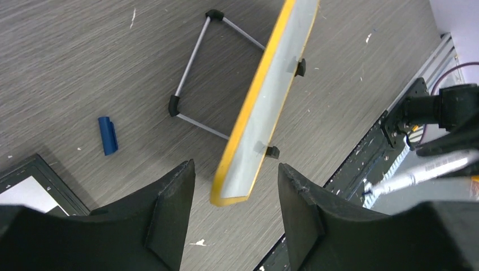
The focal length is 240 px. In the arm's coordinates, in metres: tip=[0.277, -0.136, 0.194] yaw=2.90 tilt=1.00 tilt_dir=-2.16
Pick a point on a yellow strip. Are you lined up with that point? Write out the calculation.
Yellow strip: pixel (217, 200)
Going straight down, the gripper lands at: (235, 166)
Gap right in the picture ≈ -0.010 m
Gap up in the picture ≈ -0.020 m
Picture right, in the arm's axes = (cos(yaw), sin(yaw)) = (cos(2.90), sin(2.90)) = (-0.971, 0.239)
Picture up, in the arm's axes = (-sin(yaw), cos(yaw)) = (-0.239, -0.971)
Move = gap right × picture right + gap up × picture up = -0.010 × (-0.971, 0.239) + (-0.020) × (-0.239, -0.971) = (0.014, 0.017) m
Goal = tip + move = (0.277, -0.136) + (0.014, 0.017) = (0.291, -0.119) m
Distance to move = √(0.014² + 0.017²) = 0.022 m
Lined up (within 0.02 m)? 0.022 ≥ 0.02, so no
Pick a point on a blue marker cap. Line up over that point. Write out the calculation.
Blue marker cap: pixel (107, 128)
Going straight down, the gripper lands at: (235, 166)
Gap right in the picture ≈ -0.072 m
Gap up in the picture ≈ 0.032 m
Picture right, in the arm's axes = (cos(yaw), sin(yaw)) = (cos(2.90), sin(2.90)) = (-0.971, 0.239)
Picture up, in the arm's axes = (-sin(yaw), cos(yaw)) = (-0.239, -0.971)
Move = gap right × picture right + gap up × picture up = -0.072 × (-0.971, 0.239) + 0.032 × (-0.239, -0.971) = (0.062, -0.048) m
Goal = tip + move = (0.277, -0.136) + (0.062, -0.048) = (0.339, -0.184) m
Distance to move = √(0.062² + (-0.048)²) = 0.078 m
Lined up before moving (within 0.02 m)? 0.078 ≥ 0.02, so no
